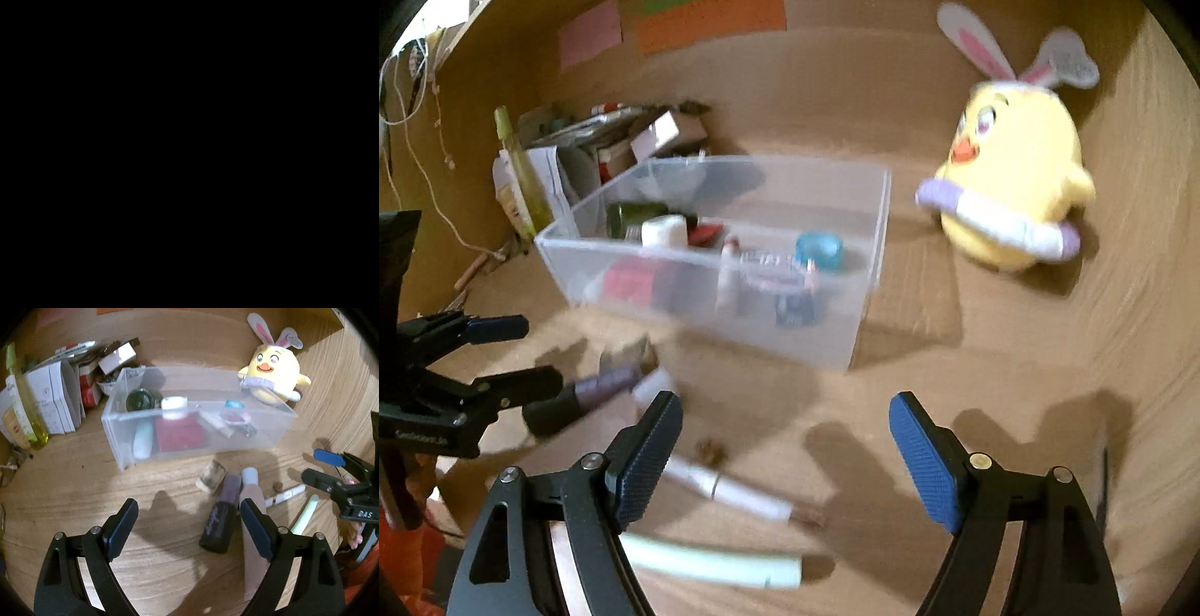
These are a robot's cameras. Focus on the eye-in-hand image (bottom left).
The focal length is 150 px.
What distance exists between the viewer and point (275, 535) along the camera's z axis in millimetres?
62

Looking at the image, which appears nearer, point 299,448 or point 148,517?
point 148,517

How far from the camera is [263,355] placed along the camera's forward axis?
26.3 centimetres

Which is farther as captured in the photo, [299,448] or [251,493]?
[299,448]

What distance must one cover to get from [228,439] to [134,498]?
0.133m

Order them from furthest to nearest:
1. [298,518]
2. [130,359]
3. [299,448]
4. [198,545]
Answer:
[299,448]
[130,359]
[298,518]
[198,545]

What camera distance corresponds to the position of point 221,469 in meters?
0.169

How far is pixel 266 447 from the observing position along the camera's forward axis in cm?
22.4

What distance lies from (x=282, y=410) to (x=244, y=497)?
169 mm

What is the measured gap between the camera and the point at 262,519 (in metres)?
0.076

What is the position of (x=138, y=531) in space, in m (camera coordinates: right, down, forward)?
(-0.049, 0.068, 0.124)

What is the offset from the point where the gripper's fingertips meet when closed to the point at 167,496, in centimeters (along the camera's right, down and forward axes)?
(-2.4, 0.3, 2.2)

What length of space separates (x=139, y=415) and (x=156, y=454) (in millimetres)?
61

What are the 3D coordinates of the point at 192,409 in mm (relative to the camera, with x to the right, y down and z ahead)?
(3, -47, 128)

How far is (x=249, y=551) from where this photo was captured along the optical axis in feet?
0.339

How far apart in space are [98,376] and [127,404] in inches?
5.66

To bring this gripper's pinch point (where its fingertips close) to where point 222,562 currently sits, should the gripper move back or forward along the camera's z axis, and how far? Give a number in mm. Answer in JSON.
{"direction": "back", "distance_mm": 19}

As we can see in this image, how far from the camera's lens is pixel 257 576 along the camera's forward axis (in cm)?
8.1

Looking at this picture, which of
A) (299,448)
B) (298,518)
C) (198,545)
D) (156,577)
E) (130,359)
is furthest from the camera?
(299,448)

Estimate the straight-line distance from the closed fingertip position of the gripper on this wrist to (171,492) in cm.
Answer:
3.2

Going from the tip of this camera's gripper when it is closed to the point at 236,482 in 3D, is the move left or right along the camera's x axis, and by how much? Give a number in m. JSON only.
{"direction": "right", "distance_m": 0.051}

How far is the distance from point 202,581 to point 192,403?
29.1 centimetres

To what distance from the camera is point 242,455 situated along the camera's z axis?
0.674 ft

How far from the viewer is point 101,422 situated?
0.719ft

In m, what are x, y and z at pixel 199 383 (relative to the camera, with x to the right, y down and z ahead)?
(0.019, -0.154, 0.259)

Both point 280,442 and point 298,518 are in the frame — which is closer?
point 298,518

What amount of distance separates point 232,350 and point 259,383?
14.3cm
